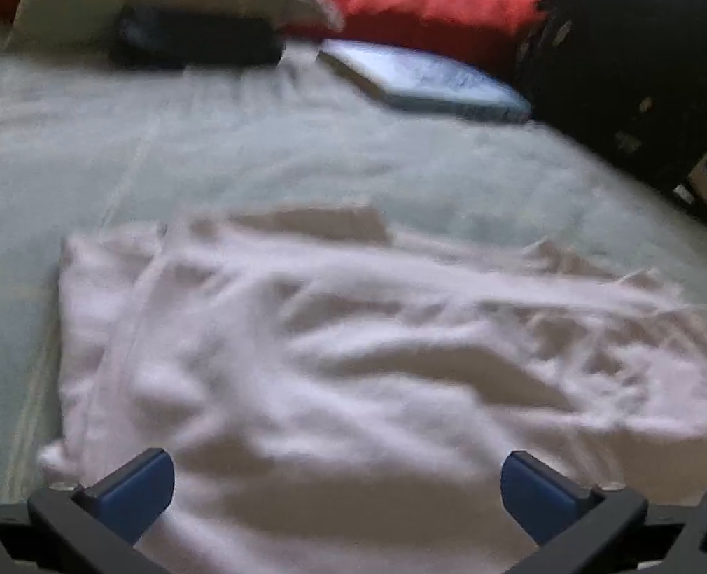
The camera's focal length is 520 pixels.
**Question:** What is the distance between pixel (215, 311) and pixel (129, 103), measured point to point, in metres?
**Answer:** 0.303 m

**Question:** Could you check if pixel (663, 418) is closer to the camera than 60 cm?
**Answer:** yes

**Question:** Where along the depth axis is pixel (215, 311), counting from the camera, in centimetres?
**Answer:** 21.5 cm

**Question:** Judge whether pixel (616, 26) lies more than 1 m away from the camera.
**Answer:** no

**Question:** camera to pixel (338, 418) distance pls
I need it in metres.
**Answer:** 0.191 m

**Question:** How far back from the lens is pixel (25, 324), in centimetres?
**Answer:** 19.6 cm

